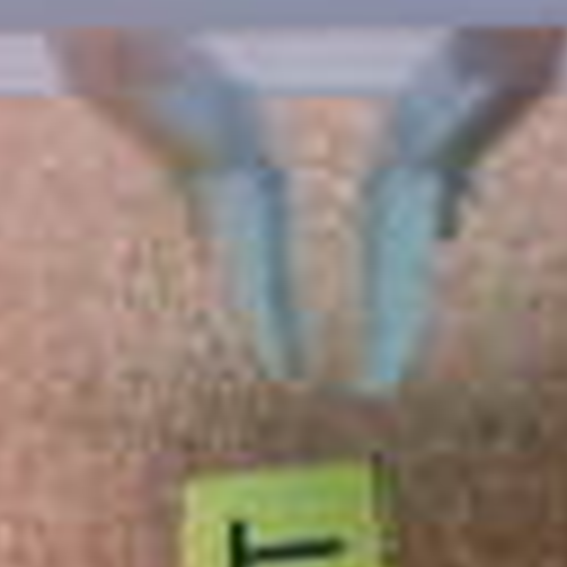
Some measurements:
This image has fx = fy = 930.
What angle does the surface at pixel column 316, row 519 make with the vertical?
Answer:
87°.
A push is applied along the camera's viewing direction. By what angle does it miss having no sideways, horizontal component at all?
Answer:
40°.
